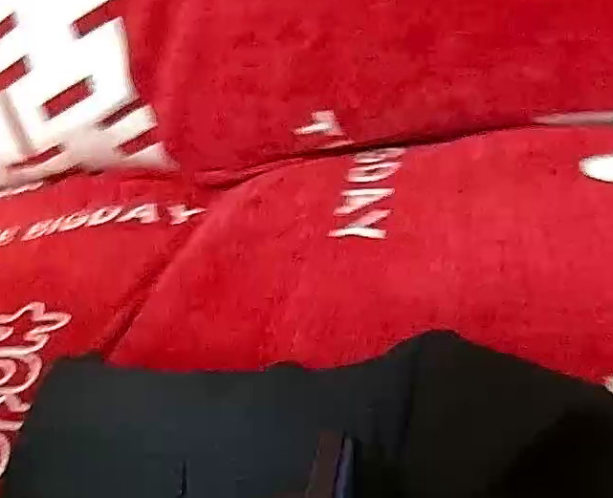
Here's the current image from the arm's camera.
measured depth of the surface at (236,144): 21 in
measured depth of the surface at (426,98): 17 in
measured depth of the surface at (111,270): 20 in
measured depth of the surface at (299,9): 17 in
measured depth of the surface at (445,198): 16 in
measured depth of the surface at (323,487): 4 in
